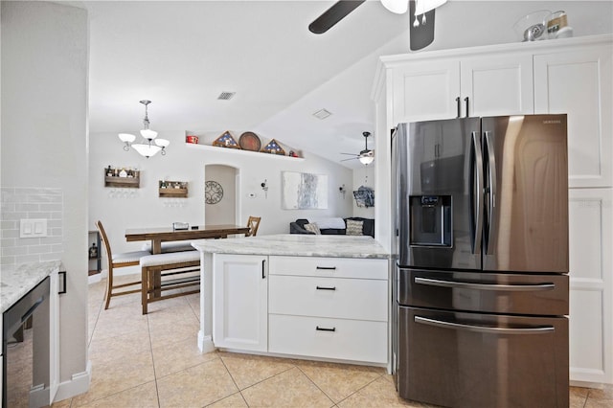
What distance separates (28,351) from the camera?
1.25 m

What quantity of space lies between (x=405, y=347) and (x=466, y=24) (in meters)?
2.66

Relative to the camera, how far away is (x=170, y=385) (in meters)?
1.80

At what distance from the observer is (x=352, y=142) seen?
6480mm

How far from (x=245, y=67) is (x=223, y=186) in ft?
15.6

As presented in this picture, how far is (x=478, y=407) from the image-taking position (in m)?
1.51

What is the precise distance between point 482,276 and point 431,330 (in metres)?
0.41

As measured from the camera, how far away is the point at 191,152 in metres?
5.42

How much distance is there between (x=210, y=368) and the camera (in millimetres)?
1991

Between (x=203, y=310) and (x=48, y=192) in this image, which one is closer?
(x=48, y=192)

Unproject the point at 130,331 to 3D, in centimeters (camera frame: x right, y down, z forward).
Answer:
(-162, 118, 260)

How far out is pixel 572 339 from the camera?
5.75 ft

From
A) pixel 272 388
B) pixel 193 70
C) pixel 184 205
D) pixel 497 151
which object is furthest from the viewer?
pixel 184 205

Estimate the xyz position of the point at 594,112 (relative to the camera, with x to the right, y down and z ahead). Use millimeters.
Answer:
(1797, -571, 1758)

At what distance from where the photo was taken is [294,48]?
258 centimetres

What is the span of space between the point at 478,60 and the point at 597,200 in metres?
1.14

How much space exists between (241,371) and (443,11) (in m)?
3.24

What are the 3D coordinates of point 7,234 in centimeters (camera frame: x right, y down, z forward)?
(-162, 16, 152)

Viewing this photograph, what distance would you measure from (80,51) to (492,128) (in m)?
2.41

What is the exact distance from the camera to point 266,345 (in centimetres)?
206

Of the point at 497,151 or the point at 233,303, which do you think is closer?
the point at 497,151

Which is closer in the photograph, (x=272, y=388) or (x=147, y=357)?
(x=272, y=388)

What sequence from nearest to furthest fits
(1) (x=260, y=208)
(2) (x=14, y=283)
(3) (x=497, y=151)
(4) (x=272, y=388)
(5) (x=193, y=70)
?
(2) (x=14, y=283) → (3) (x=497, y=151) → (4) (x=272, y=388) → (5) (x=193, y=70) → (1) (x=260, y=208)
